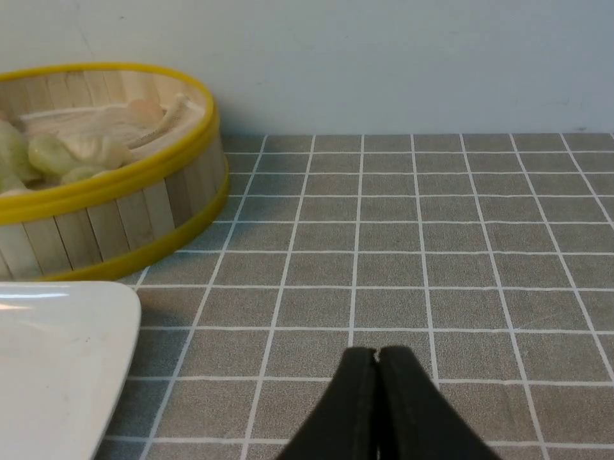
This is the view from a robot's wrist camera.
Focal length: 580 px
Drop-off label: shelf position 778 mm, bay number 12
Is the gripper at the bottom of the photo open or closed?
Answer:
The gripper looks closed, with its dark fingers together.
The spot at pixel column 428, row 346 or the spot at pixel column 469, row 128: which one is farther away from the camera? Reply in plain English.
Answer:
The spot at pixel column 469, row 128 lies farther out.
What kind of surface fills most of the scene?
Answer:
It is a grey surface with a grid of pale lines, like tiles.
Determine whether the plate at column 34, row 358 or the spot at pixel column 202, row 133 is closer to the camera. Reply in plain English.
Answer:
That's the plate at column 34, row 358.
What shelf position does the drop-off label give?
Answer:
778 mm
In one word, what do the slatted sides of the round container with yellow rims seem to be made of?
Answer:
Wood
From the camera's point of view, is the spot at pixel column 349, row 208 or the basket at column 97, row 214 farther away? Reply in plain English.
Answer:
The spot at pixel column 349, row 208 is the more distant one.
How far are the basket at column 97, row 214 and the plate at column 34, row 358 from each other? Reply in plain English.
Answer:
Straight line: 9.2 cm.
